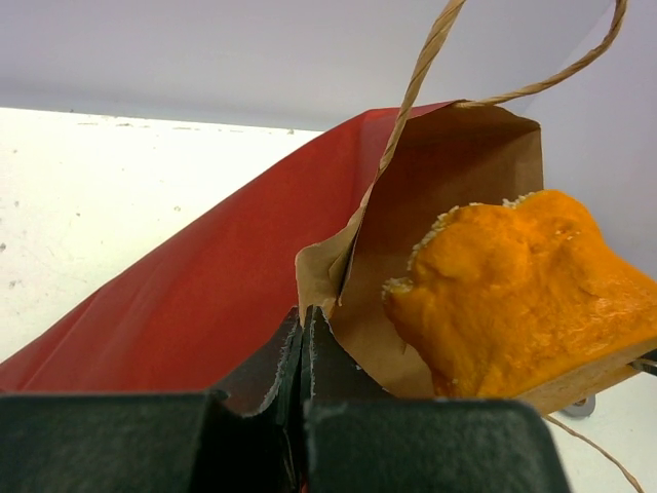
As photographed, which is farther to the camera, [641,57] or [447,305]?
[641,57]

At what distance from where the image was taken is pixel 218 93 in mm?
567

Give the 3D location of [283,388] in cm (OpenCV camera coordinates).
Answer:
(-1.0, 2.8, 8.0)

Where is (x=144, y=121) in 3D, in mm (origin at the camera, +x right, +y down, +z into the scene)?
(-252, -169, 524)

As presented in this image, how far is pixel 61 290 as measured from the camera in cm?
35.9

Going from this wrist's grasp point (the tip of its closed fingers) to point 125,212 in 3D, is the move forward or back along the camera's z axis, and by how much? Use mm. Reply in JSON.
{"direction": "forward", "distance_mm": 283}

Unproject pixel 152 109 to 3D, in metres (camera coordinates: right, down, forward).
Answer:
(-0.252, -0.193, 0.548)

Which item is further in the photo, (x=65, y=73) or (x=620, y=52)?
(x=620, y=52)

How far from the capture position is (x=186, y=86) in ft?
1.782

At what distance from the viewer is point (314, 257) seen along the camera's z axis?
0.136 m

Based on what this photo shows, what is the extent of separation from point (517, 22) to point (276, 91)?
398mm

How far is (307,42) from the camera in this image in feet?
1.790

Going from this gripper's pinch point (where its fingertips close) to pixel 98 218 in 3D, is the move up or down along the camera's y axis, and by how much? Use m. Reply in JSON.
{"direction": "up", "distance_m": 0.057}

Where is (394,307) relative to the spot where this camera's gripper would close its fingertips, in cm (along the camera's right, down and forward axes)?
(3.5, 0.2, 3.5)

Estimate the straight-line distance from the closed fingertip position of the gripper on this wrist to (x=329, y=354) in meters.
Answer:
0.049

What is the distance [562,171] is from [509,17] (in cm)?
29.6

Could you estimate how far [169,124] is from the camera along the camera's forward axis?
1.759 ft

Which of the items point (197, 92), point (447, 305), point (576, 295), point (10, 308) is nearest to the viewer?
point (576, 295)

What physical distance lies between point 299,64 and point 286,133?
0.100m

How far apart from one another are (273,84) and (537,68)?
0.490 meters

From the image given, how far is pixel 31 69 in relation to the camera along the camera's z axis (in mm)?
463

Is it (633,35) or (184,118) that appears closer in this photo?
(184,118)

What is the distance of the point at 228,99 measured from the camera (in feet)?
1.902

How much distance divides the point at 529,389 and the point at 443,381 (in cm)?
3.2

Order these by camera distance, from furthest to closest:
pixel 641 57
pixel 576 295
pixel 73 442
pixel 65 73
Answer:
pixel 641 57 > pixel 65 73 > pixel 576 295 > pixel 73 442

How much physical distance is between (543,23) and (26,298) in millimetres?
793

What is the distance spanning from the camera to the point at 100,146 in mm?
473
